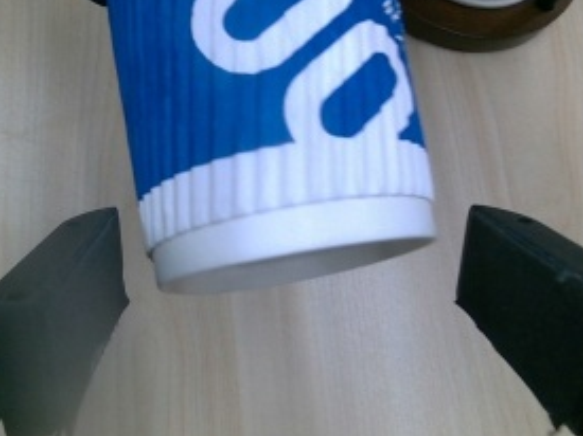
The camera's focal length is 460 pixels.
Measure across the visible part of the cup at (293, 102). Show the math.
Real span: about 5.2 cm
Opposite edges: (128, 128), (409, 85)
Span in the image = sqrt((409 - 128)^2 + (128 - 85)^2) = 284 px
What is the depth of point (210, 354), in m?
0.177
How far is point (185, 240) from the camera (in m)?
0.078
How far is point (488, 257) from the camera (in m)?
0.089
